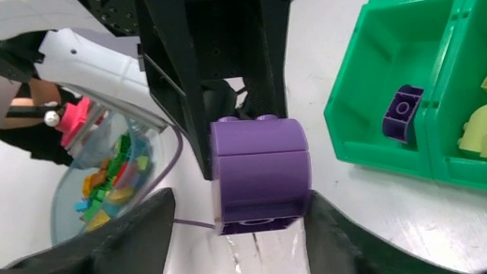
Would moving the gripper 10 centimeters in its pointing direction leave it still before the purple lego @ [404, 112]? Return a boolean. True
gripper to the purple lego @ [404, 112]: go left or go right? Right.
